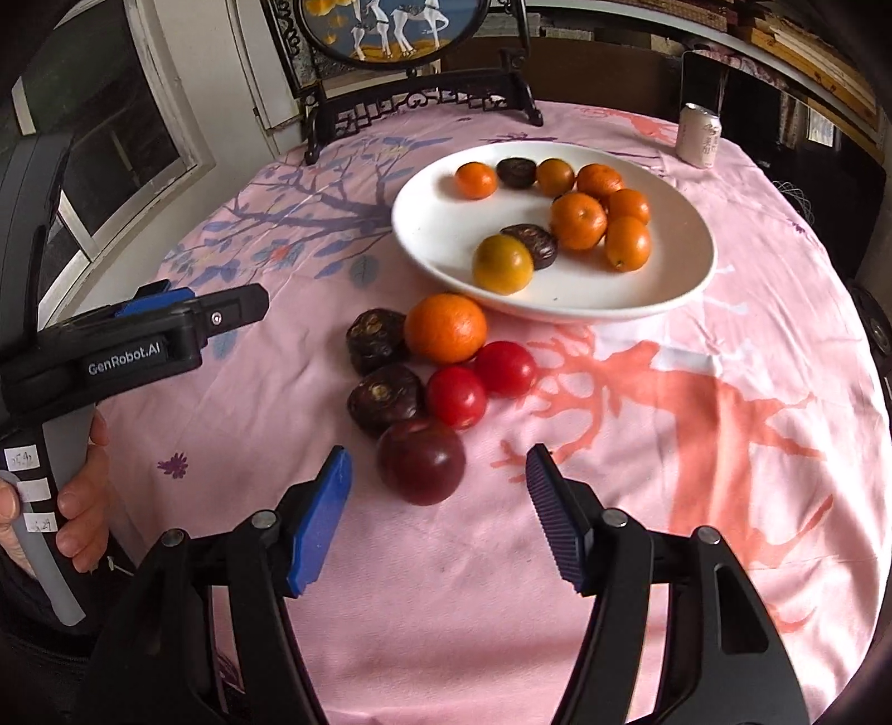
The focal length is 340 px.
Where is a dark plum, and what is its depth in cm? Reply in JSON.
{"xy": [421, 460], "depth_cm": 13.4}
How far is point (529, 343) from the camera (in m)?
0.195
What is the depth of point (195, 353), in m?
0.092
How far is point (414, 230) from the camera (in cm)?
24.3
